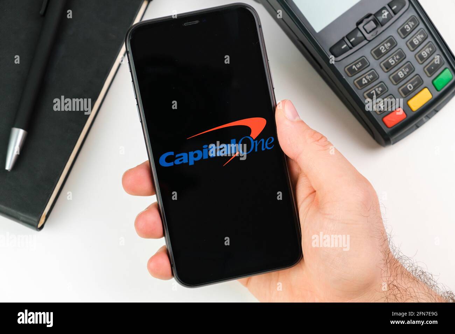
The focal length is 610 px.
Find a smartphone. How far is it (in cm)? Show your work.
Location: (214, 144)
Endpoints: (189, 13), (241, 276)
Size in the image = √((241 - 189)² + (276 - 13)²) = 268 px
Physical size ≈ 14.6 cm
Depth = focal length · physical size / size in the image = 610 · 14.6 / 268 = 33.2 cm
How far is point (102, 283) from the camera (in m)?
0.37
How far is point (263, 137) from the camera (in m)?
0.33
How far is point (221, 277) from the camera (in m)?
0.33
